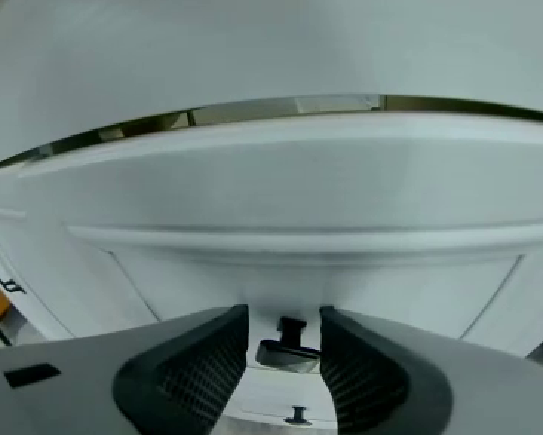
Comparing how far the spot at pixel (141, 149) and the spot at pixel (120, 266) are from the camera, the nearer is the spot at pixel (141, 149).
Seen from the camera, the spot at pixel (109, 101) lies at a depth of 60 mm.
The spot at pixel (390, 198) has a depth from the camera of 60 mm.
